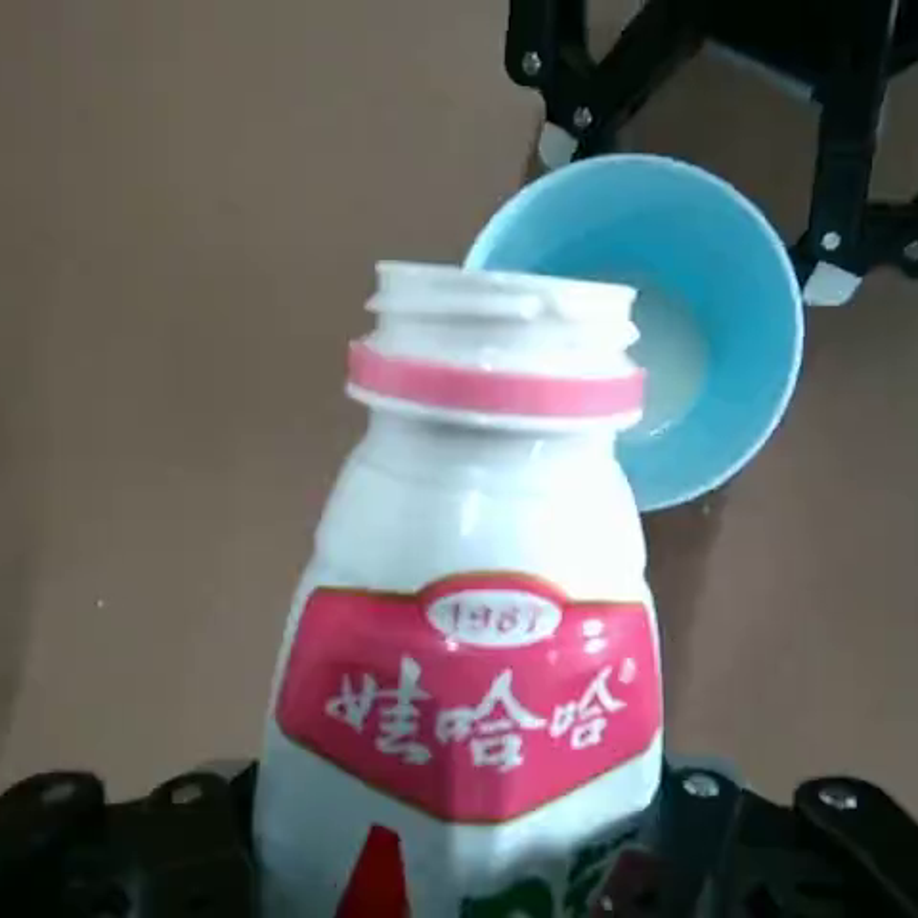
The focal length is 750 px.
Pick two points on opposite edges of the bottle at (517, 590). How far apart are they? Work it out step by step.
Physical size ≈ 4.5 cm
Edges: (299, 590), (647, 590)
Size in pixels = 647 - 299 = 348 px
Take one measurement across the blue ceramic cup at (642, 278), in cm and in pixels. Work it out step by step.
Physical size ≈ 7.4 cm
Edges: (563, 169), (761, 444)
Size in pixels = √((761 - 563)² + (444 - 169)²) = 339 px
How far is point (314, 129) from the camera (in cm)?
24.7
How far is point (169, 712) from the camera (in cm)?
26.6
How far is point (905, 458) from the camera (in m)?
0.239
